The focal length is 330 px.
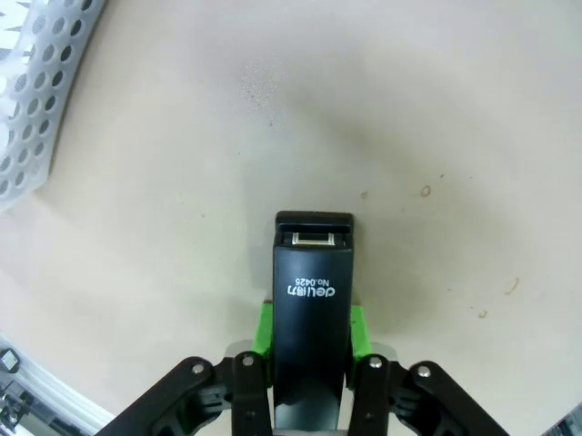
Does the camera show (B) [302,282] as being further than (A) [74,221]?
No

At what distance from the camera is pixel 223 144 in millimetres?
130

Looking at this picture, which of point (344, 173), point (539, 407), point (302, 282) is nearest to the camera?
point (302, 282)

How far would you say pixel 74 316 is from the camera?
18.0 centimetres

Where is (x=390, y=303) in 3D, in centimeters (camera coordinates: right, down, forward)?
(4.8, 3.8, 15.2)

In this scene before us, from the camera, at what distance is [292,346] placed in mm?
111

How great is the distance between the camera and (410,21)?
0.10 metres

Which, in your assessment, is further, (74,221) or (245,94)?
(74,221)

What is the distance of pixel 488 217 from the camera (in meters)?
0.13

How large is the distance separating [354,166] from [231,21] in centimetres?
7.7

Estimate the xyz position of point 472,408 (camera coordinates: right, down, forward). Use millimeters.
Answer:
(53, 54, 76)

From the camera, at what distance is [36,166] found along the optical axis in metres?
0.13

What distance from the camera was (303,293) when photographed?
0.11m

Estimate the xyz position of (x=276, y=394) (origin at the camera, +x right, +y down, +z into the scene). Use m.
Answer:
(-0.006, 0.064, 0.113)

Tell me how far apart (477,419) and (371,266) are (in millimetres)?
83

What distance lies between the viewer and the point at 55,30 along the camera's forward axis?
89mm

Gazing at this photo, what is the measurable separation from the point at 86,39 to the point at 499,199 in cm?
20.2

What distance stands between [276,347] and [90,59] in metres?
0.15

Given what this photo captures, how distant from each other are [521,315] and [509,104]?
0.383ft

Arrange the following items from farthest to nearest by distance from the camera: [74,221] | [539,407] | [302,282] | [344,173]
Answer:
[539,407]
[74,221]
[344,173]
[302,282]

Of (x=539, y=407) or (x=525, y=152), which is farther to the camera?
(x=539, y=407)

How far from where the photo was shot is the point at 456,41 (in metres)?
0.10

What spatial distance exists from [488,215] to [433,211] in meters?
0.03
